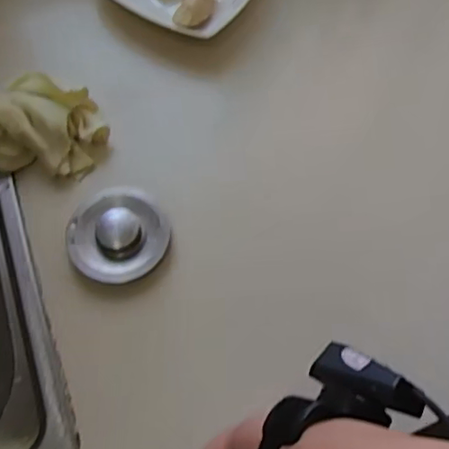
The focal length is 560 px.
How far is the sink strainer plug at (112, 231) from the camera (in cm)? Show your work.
Opposite edges: (65, 237), (171, 237)
Physical span: about 8.8 cm
Apparent span = 171 - 65 = 106 px
Distance = focal length * physical span / apparent span = 560 * 8.8 / 106 = 46.5 cm
